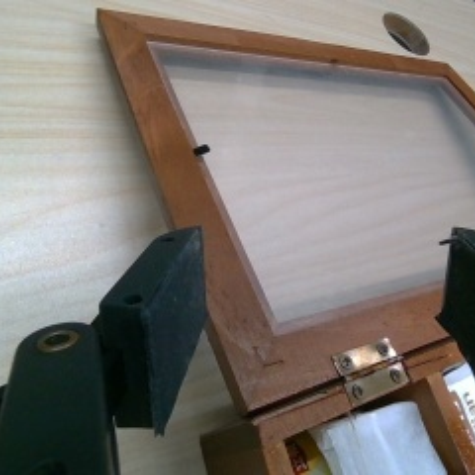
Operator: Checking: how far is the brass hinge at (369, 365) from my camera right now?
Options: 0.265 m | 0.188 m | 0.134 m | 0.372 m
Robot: 0.134 m
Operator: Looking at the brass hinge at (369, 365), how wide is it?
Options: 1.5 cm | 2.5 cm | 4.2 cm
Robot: 1.5 cm
